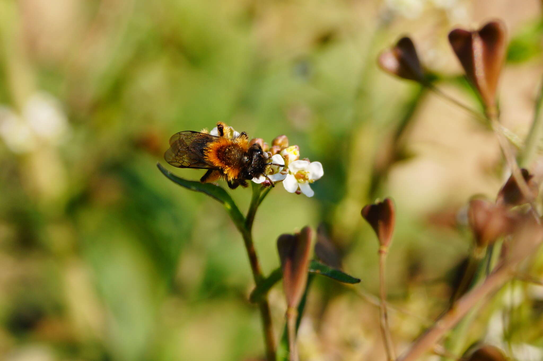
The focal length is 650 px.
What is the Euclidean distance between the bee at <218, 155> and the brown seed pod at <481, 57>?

Around 3 cm.

